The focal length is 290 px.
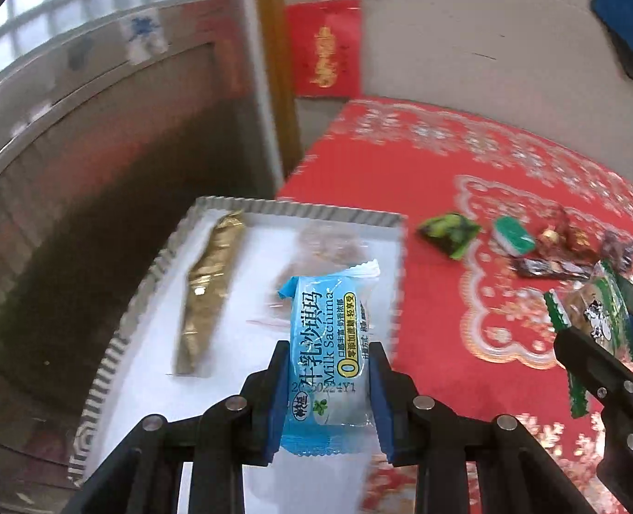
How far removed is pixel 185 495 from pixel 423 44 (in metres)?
0.80

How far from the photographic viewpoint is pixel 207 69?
41.4 cm

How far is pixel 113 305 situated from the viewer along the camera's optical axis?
1.133 ft

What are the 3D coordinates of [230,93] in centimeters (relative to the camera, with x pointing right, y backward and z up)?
(-18.1, -50.4, 34.4)

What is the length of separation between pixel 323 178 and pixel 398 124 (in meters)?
0.23

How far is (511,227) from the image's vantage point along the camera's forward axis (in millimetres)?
268

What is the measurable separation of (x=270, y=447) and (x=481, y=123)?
0.67 metres

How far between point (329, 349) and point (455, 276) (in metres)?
0.20

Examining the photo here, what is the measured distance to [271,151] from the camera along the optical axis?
27.66 inches

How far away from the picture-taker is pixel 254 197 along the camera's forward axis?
0.73 metres

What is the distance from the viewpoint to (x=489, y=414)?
166 mm

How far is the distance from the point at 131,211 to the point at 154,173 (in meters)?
0.07

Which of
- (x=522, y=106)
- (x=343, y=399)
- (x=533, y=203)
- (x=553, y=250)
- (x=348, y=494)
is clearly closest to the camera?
(x=343, y=399)

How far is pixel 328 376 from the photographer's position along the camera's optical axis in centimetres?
10.2

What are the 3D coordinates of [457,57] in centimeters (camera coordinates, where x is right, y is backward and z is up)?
(30.4, -45.8, 45.1)

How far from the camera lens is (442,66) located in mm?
487

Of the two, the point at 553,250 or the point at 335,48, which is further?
the point at 335,48

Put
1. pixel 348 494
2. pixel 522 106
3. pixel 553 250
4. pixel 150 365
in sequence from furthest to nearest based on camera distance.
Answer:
pixel 522 106 → pixel 553 250 → pixel 150 365 → pixel 348 494

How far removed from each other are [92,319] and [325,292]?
1.241 ft

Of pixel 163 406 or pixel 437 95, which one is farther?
pixel 437 95

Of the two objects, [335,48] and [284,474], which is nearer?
[284,474]

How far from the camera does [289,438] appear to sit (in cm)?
9.4

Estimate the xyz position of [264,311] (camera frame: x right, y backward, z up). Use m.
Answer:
(-0.045, -0.240, -0.047)
